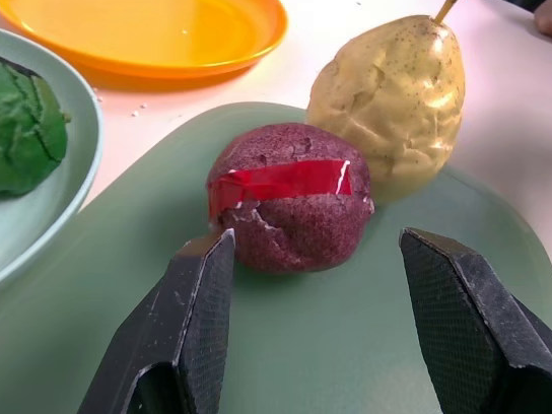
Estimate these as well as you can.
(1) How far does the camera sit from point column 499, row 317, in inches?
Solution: 2.5 in
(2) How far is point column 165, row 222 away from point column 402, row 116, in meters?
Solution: 0.105 m
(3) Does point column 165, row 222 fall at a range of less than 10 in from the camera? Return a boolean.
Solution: True
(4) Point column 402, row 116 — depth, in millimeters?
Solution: 152 mm
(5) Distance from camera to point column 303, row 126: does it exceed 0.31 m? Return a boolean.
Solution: False
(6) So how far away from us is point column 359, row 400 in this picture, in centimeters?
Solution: 13.4 cm
